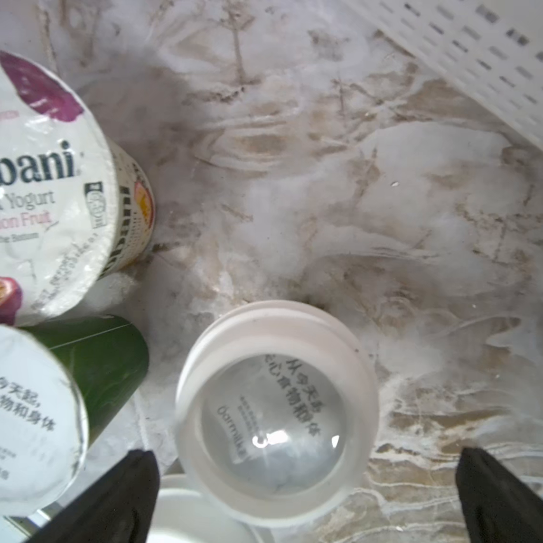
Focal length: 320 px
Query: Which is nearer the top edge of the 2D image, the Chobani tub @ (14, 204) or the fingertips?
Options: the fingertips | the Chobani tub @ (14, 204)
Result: the Chobani tub @ (14, 204)
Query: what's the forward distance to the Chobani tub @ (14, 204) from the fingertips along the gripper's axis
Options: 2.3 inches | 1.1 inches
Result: 2.3 inches
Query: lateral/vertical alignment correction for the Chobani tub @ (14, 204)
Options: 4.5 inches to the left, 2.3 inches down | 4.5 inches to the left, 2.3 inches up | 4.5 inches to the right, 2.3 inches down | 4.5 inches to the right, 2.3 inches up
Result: 4.5 inches to the left, 2.3 inches up
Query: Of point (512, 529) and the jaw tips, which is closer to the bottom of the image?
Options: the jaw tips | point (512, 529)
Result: point (512, 529)
